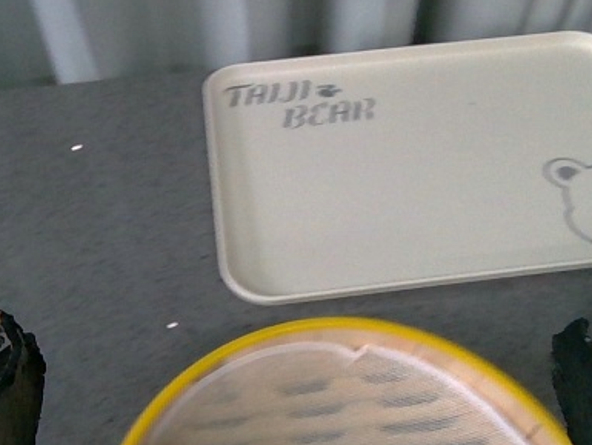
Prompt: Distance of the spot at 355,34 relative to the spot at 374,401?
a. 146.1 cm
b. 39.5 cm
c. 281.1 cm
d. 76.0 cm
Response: b.

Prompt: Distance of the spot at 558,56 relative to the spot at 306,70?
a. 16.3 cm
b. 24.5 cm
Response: b.

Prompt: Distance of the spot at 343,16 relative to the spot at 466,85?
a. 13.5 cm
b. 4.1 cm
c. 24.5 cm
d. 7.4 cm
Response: a.

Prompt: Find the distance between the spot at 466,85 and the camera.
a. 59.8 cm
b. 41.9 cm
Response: a.

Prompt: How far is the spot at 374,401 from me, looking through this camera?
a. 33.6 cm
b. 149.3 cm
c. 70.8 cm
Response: a.

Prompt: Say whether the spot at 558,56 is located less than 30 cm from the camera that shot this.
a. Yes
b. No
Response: b.

